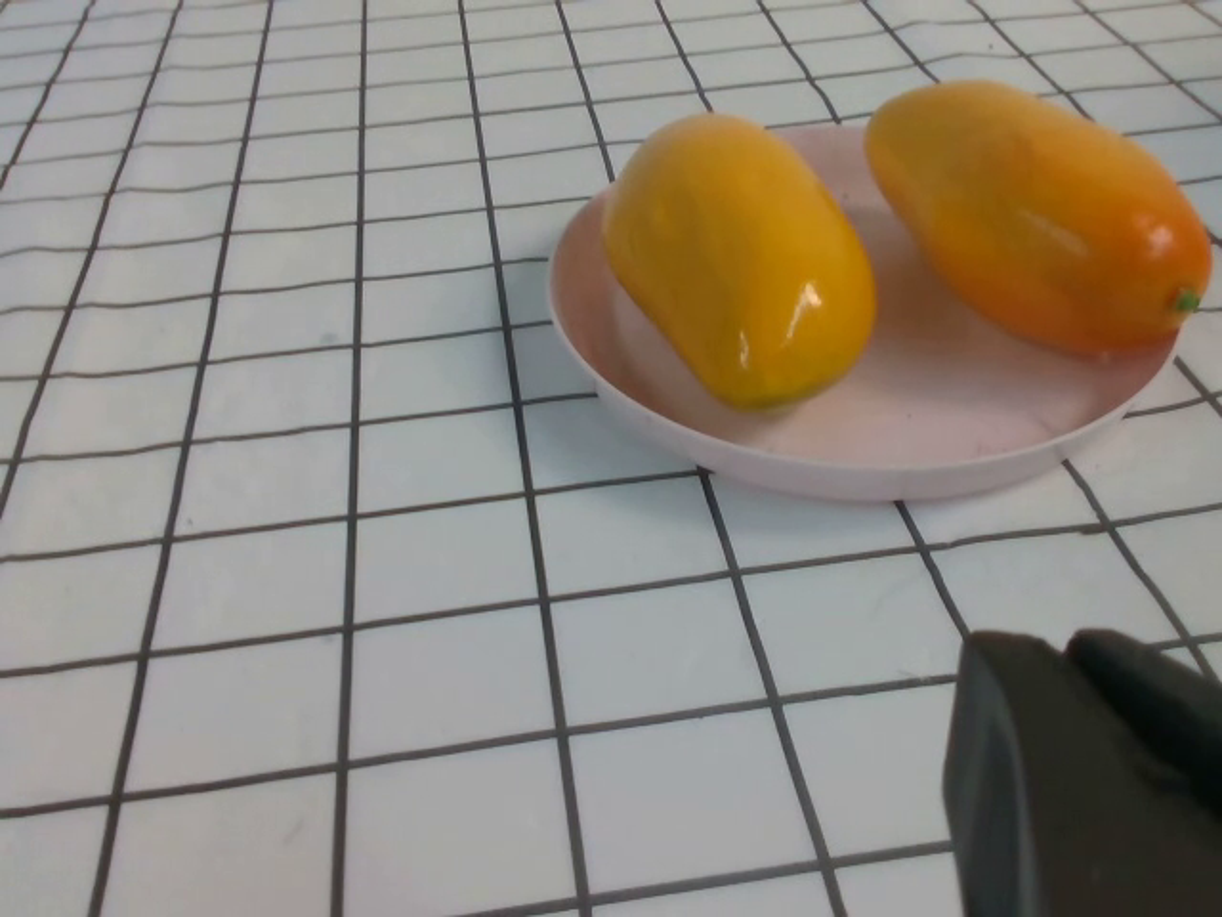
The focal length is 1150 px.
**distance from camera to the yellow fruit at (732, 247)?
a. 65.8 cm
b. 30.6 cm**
b

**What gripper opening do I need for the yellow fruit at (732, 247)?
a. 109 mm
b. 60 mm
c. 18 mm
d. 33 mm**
b

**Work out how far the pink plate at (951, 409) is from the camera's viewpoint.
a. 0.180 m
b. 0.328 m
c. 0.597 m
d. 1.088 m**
b

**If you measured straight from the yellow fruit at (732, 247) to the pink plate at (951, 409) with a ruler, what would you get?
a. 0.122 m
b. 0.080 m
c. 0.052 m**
b

